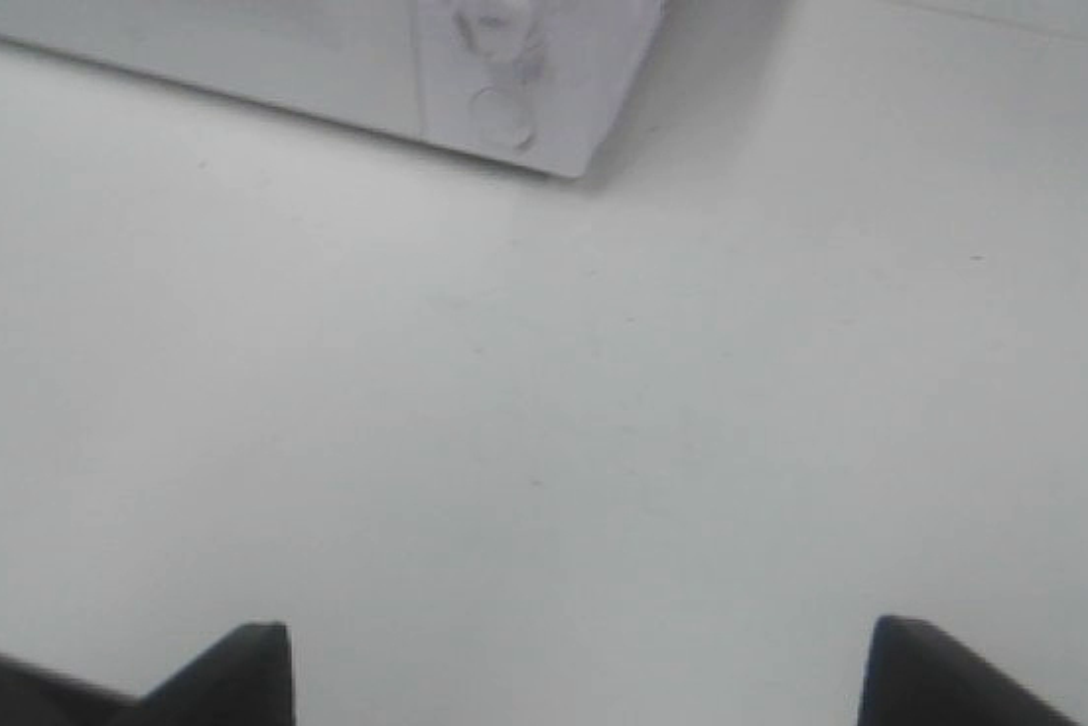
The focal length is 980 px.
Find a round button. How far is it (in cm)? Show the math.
Pixel: (503, 113)
Endpoints: (471, 113), (535, 124)
Span in the image = sqrt((535 - 471)**2 + (124 - 113)**2) = 65 px
Physical span ~ 3.5 cm
Distance from the camera = focal length * physical span / span in the image = 980 * 3.5 / 65 = 52.8 cm
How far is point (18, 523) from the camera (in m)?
0.43
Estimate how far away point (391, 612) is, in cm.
41.4
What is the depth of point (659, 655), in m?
0.41
